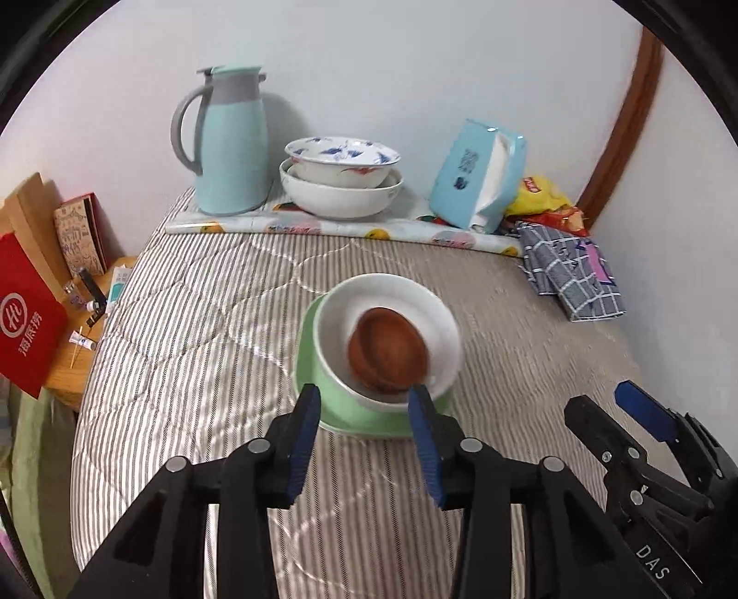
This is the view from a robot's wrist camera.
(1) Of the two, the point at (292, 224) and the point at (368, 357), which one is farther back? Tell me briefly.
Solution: The point at (292, 224) is further.
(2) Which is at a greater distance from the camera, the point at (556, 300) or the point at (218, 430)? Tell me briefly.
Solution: The point at (556, 300) is further.
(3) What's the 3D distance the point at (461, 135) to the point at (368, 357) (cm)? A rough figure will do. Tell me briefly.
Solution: Best guess: 42 cm.
